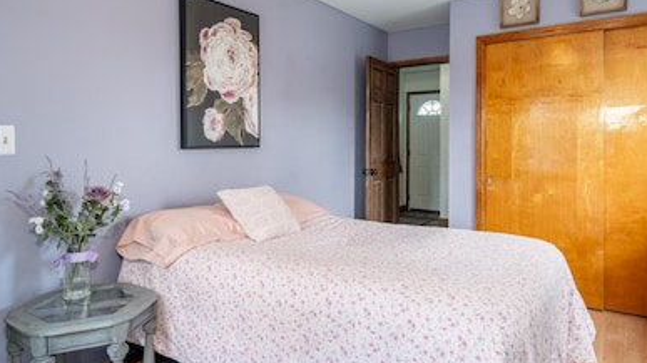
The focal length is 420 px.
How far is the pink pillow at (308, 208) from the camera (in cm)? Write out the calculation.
Edges: (280, 193), (325, 218)
Actual size ≈ 34.2 cm
Size in pixels = √((325 − 280)² + (218 − 193)²) = 51 px
Depth = focal length × actual size / size in pixels = 420 × 34.2 / 51 = 281.6 cm
